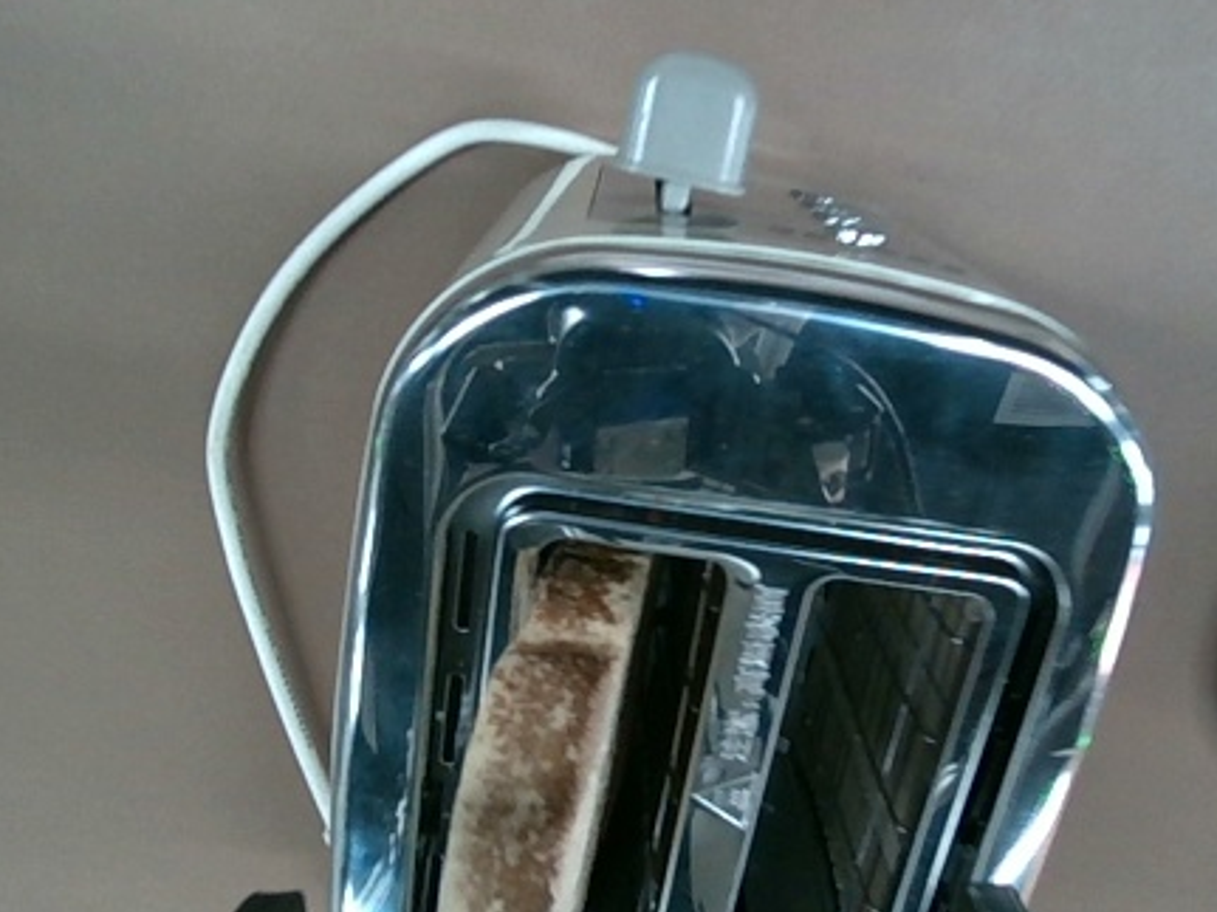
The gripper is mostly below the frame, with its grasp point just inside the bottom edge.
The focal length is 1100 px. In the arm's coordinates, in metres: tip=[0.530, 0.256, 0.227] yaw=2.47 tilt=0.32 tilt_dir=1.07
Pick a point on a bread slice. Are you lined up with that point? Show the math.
Bread slice: pixel (546, 724)
Spot straight below the gripper: (639, 690)
Error right in the image ≈ -0.014 m
Error up in the image ≈ 0.018 m (measured parallel to the ground, though from here the point appears below the landing spot)
Image right, in the arm's axes = (cos(yaw), sin(yaw)) = (cos(2.47), sin(2.47)) = (-0.783, 0.622)
Image up, in the arm's axes = (-sin(yaw), cos(yaw)) = (-0.622, -0.783)
Move = error right · image right + error up · image up = -0.014 · (-0.783, 0.622) + 0.018 · (-0.622, -0.783) = (0.000, -0.023) m
New position = tip + move = (0.530, 0.256) + (0.000, -0.023) = (0.530, 0.233) m
Length of the move = √(0.000² + (-0.023)²) = 0.023 m
Lined up (within 0.02 m)? 0.023 ≥ 0.02, so no
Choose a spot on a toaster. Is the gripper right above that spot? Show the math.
Toaster: pixel (873, 470)
Spot straight below the gripper: (639, 690)
Error right in the image ≈ 0.044 m
Error up in the image ≈ 0.048 m
Image right, in the arm's axes = (cos(yaw), sin(yaw)) = (cos(2.47), sin(2.47)) = (-0.783, 0.622)
Image up, in the arm's axes = (-sin(yaw), cos(yaw)) = (-0.622, -0.783)
Move = error right · image right + error up · image up = 0.044 · (-0.783, 0.622) + 0.048 · (-0.622, -0.783) = (-0.064, -0.010) m
New position = tip + move = (0.530, 0.256) + (-0.064, -0.010) = (0.466, 0.246) m
Length of the move = √((-0.064)² + (-0.010)²) = 0.065 m
Lined up (within 0.02 m)? 0.065 ≥ 0.02, so no
